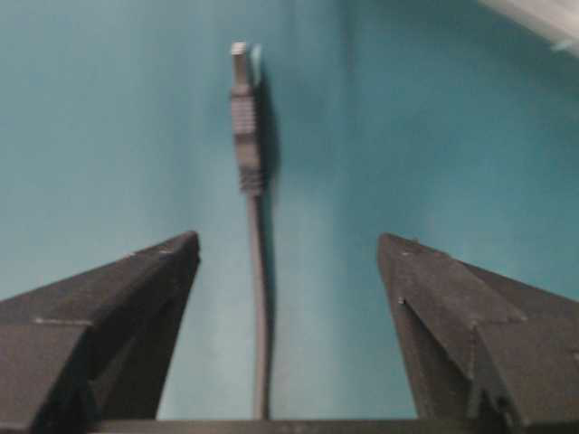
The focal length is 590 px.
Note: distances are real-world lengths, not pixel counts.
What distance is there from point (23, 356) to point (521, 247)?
0.165 meters

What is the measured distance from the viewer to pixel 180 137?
0.199m

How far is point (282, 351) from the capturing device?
8.59 inches

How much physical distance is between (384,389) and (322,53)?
0.401ft

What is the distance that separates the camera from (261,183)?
0.638ft

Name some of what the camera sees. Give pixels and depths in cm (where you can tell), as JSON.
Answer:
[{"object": "cable", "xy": [261, 299]}, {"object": "plug", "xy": [242, 100], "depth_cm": 18.3}]

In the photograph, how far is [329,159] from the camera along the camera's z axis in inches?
7.70

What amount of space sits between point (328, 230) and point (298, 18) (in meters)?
0.070

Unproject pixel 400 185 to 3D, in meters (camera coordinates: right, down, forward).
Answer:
(0.038, -0.013, 0.196)

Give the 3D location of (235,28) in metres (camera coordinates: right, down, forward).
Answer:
(-0.016, -0.063, 0.187)

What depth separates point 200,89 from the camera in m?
0.193

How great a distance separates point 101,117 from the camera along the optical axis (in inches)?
7.85

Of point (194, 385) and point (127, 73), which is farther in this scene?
point (194, 385)

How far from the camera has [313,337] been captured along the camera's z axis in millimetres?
215

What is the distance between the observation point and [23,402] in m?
0.071

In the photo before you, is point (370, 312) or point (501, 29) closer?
point (501, 29)

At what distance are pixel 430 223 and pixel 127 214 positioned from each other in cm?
10.5

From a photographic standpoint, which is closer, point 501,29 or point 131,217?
point 501,29
